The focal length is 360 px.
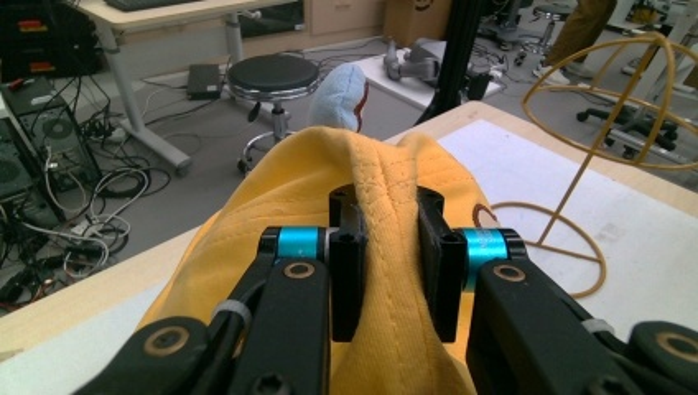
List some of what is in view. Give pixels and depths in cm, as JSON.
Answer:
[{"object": "yellow fabric", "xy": [288, 190], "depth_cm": 15.9}]

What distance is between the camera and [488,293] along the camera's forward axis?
66mm

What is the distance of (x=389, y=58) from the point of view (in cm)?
244.0

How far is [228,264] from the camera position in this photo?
13.7 cm

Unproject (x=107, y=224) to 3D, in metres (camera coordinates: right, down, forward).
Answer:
(-0.855, 0.096, 1.256)

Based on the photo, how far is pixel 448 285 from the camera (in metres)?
0.080

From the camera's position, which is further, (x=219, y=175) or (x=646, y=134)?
(x=646, y=134)

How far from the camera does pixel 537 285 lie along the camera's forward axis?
0.065 metres

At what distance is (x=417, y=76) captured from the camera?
2250mm

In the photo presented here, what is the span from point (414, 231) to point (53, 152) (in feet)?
5.321

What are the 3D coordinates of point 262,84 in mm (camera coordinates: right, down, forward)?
(-274, -356, 1128)

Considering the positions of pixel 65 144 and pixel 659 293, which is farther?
pixel 65 144

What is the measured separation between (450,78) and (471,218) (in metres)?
1.454

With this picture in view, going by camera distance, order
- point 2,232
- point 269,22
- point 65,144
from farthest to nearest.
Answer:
point 269,22 > point 65,144 > point 2,232

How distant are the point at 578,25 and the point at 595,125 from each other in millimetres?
798

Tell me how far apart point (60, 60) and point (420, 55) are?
2.167 m

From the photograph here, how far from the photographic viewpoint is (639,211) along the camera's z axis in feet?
1.724

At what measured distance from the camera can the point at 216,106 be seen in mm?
2002
